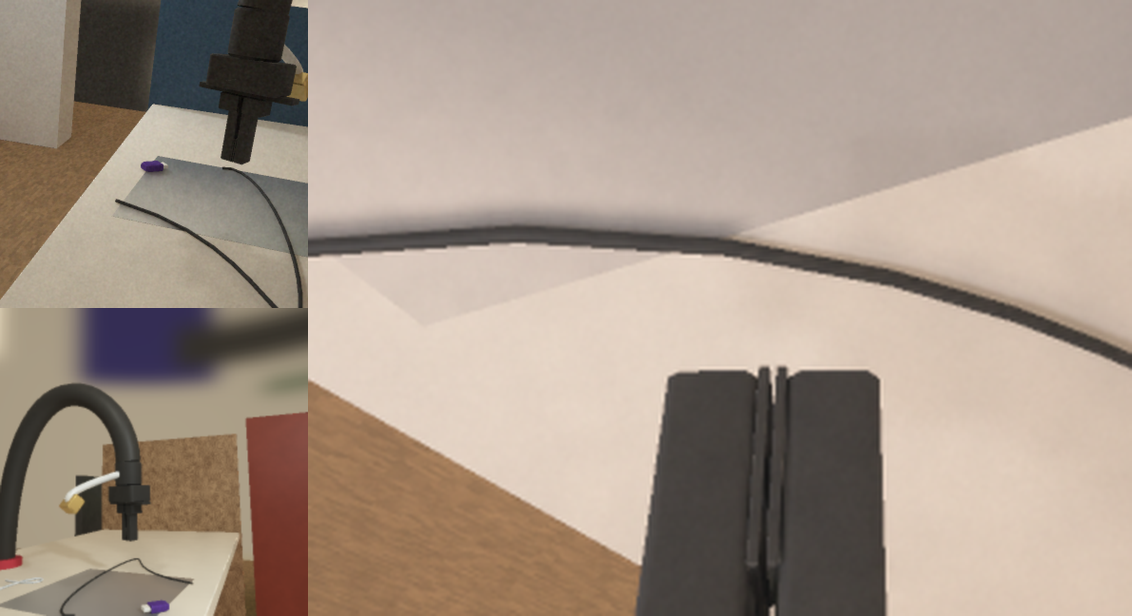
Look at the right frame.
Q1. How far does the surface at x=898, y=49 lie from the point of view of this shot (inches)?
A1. The camera is 7.2 inches from the surface at x=898, y=49.

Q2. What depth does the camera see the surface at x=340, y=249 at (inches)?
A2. It's about 9.4 inches away.

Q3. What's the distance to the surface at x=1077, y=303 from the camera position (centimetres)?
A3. The camera is 24.4 centimetres from the surface at x=1077, y=303.

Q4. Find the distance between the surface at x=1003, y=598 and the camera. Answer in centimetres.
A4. Maybe 40.9 centimetres.

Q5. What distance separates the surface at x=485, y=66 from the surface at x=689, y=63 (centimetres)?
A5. About 3.9 centimetres.

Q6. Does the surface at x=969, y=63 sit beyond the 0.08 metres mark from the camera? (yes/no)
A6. Yes

